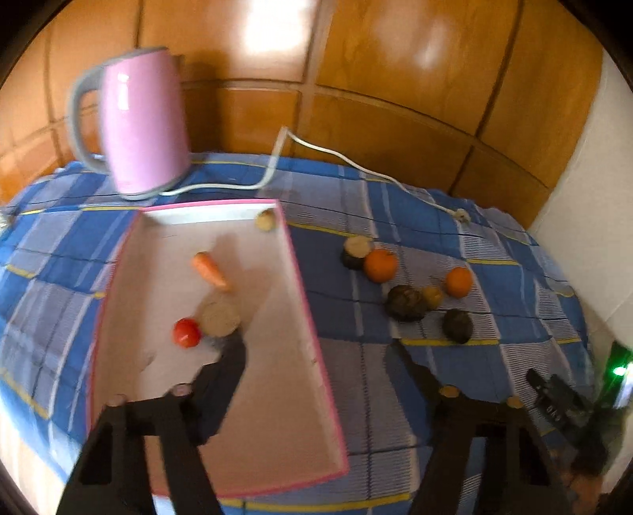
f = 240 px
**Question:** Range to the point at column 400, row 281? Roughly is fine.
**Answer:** Roughly 29 cm.

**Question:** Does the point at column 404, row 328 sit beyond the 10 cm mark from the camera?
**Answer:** yes

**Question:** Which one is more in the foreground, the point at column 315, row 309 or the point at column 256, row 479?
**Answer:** I'd say the point at column 256, row 479.

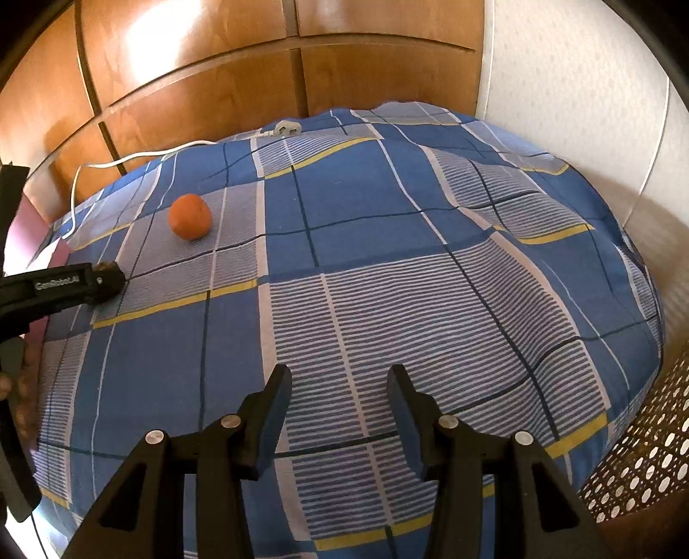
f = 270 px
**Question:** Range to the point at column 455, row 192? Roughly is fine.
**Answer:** Roughly 21 cm.

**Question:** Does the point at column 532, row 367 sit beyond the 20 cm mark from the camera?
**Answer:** no

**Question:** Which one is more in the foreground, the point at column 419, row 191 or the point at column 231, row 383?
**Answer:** I'd say the point at column 231, row 383.

